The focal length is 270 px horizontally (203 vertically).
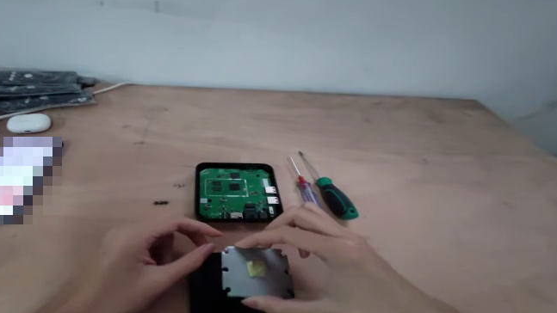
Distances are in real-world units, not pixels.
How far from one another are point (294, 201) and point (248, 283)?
0.557 feet

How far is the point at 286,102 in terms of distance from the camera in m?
0.560

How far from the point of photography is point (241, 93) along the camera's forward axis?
553 mm

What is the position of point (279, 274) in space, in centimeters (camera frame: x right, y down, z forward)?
(-0.1, 14.2, 25.2)

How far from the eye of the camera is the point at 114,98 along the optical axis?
44.4 centimetres

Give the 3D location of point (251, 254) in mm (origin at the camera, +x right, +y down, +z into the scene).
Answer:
(-26, 122, 255)

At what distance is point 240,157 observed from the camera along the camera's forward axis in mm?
417

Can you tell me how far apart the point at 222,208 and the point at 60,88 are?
38.1 centimetres

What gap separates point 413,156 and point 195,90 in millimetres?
425

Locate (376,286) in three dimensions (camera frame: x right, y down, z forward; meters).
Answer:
(0.067, 0.125, 0.220)

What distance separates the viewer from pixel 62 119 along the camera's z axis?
378mm

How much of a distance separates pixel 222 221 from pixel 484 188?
416 mm

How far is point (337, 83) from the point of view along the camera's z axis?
0.605m

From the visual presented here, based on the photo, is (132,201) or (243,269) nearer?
(243,269)

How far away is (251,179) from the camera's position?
1.254ft

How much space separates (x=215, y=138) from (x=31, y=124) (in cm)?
28.4

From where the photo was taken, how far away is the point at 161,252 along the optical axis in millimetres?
259

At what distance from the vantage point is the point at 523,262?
0.414 metres

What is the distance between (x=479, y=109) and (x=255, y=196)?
2.096 feet

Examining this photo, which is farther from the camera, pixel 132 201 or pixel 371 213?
pixel 371 213
